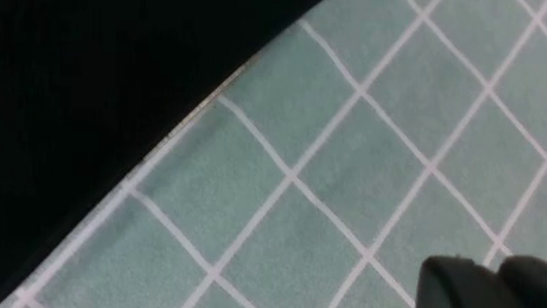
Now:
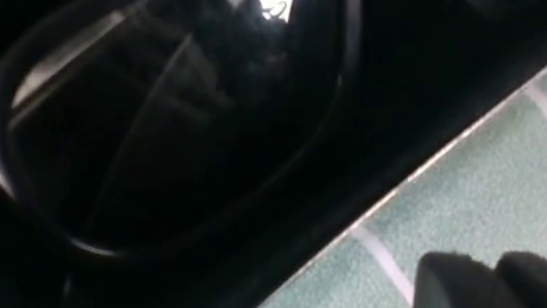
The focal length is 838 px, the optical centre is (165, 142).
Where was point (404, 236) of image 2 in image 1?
[163, 194]
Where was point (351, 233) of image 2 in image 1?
[131, 193]
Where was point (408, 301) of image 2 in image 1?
[169, 230]
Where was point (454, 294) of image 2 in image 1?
on the gripper
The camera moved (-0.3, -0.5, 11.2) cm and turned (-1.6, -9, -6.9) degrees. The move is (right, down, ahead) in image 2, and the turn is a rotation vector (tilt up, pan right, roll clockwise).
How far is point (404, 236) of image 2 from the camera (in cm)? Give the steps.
Match in image 1: (163, 194)
Lens distortion: small
Without the rotation = (163, 194) rotated by (1.6, 9, 6.9) degrees = (290, 178)
Parallax in x = 290 - 404 = -114 px
Pixels from centre = 290 - 165 = 125 px
Depth = (focal length · move right - pixels from centre · move ahead) / parallax = (838 · (-0.3) - 125 · 11.2) / (-114) = (-251.4 - 1400) / (-114) = -1651.4 / (-114) = 14.5 cm
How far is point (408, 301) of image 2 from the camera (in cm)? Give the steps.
Match in image 1: (169, 230)
Lens distortion: small
Without the rotation = (169, 230) rotated by (1.6, 9, 6.9) degrees = (292, 215)
Parallax in x = 292 - 408 = -116 px
Pixels from centre = 292 - 165 = 127 px
Depth = (focal length · move right - pixels from centre · move ahead) / parallax = (838 · (-0.3) - 127 · 11.2) / (-116) = (-251.4 - 1422.4) / (-116) = -1673.8 / (-116) = 14.4 cm
